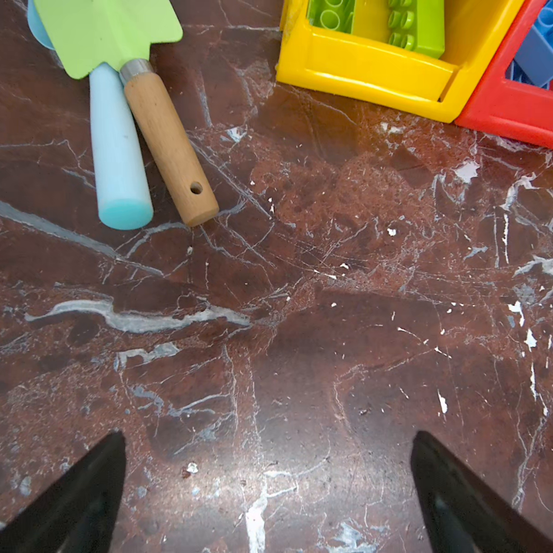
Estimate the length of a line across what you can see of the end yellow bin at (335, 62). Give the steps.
True size ≈ 12.1 cm
Edge pixels: (279, 61), (489, 61)
Size in pixels = 489 - 279 = 210 px
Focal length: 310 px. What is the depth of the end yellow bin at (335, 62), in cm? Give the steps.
Depth = focal length × true size / size in pixels = 310 × 12.1 / 210 = 17.9 cm
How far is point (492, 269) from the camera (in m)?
0.228
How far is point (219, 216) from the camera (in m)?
0.200
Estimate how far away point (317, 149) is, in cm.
21.6
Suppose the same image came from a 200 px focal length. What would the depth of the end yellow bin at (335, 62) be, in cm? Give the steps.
Depth = focal length × true size / size in pixels = 200 × 12.1 / 210 = 11.5 cm
